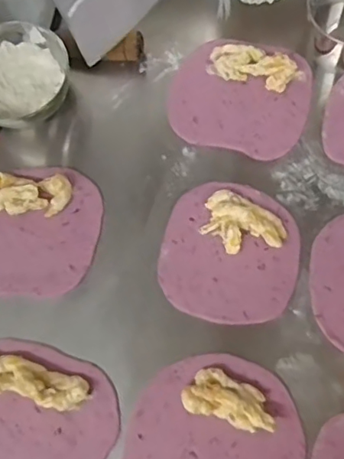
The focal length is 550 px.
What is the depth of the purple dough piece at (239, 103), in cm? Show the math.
Edge pixels: (167, 99), (311, 99)
Physical size ≈ 14.9 cm
Size in pixels = 311 - 167 = 144 px
Distance = focal length × physical size / size in pixels = 550 × 14.9 / 144 = 56.9 cm
